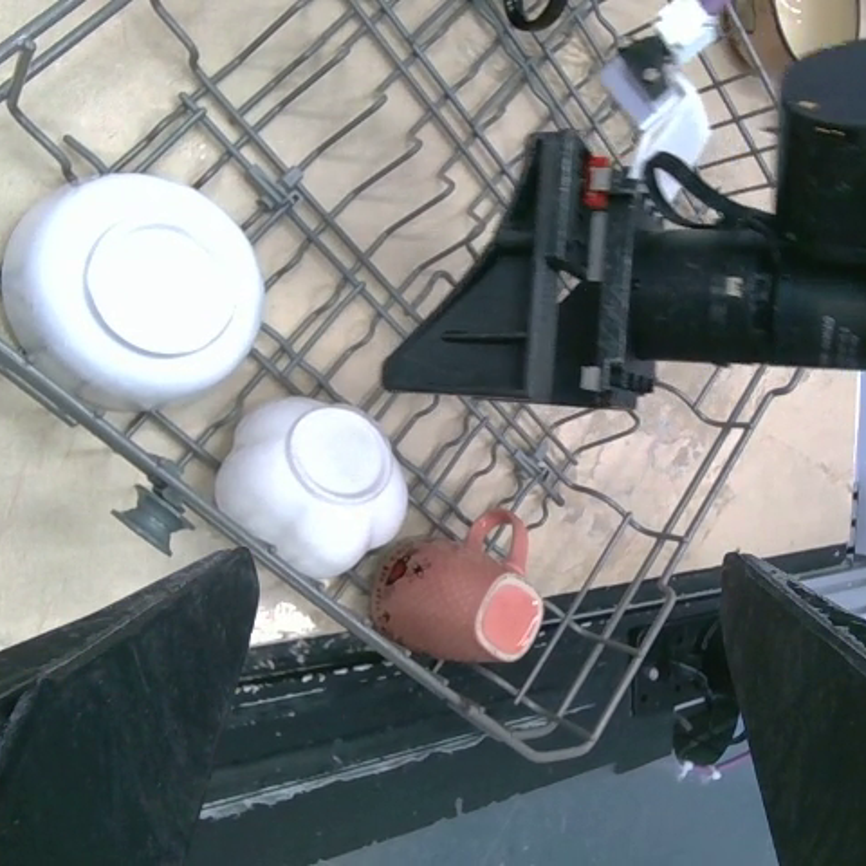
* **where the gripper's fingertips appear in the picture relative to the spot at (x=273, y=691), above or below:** above
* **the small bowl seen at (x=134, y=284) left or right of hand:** left
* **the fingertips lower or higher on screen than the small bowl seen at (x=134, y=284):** lower
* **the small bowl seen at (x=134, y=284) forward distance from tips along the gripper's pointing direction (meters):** 0.182
